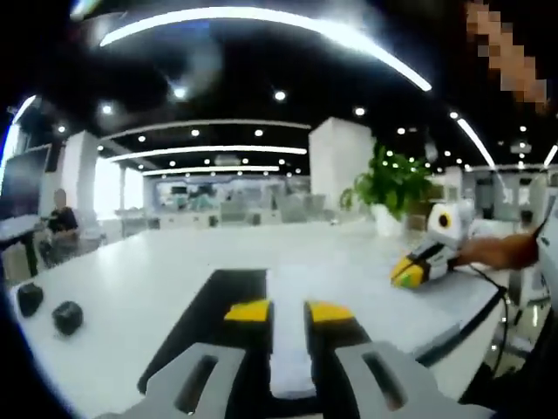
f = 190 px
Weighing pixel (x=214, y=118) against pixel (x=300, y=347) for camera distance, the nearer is pixel (x=300, y=347).
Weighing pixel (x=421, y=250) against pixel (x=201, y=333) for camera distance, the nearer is pixel (x=201, y=333).
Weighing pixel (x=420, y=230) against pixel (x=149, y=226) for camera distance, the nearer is pixel (x=420, y=230).
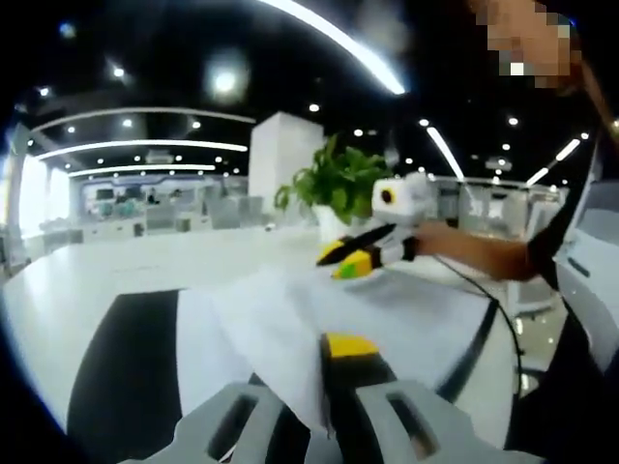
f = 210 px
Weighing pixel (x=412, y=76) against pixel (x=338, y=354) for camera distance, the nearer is pixel (x=338, y=354).
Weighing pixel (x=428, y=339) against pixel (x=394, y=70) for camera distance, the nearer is pixel (x=428, y=339).
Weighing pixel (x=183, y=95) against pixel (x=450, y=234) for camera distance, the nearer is pixel (x=450, y=234).
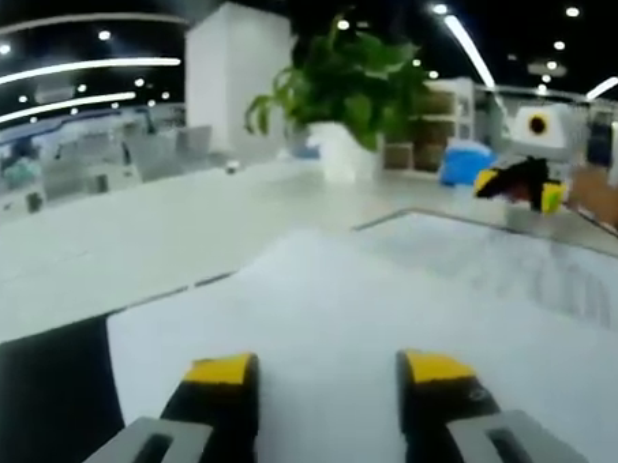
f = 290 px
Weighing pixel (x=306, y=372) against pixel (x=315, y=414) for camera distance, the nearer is pixel (x=315, y=414).
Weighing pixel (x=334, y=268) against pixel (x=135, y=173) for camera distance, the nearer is pixel (x=334, y=268).
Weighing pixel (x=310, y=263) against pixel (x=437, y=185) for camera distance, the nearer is pixel (x=310, y=263).
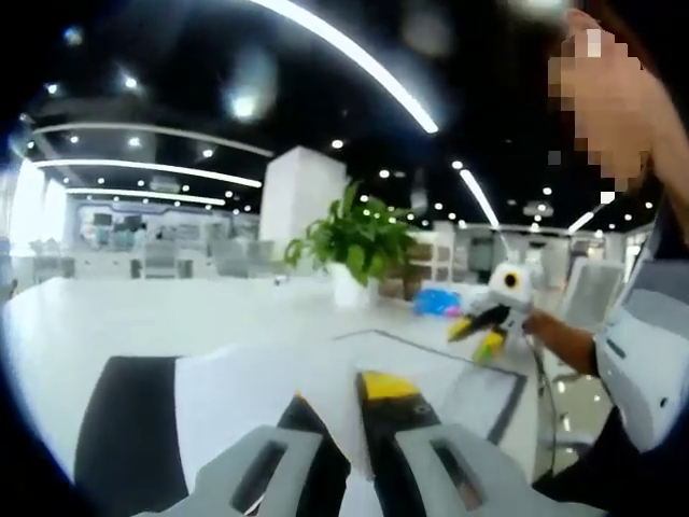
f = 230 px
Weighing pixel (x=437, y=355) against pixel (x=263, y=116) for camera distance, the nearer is pixel (x=437, y=355).
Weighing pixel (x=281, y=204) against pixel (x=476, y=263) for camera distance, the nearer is pixel (x=281, y=204).
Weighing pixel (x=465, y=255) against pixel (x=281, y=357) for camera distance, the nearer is pixel (x=281, y=357).
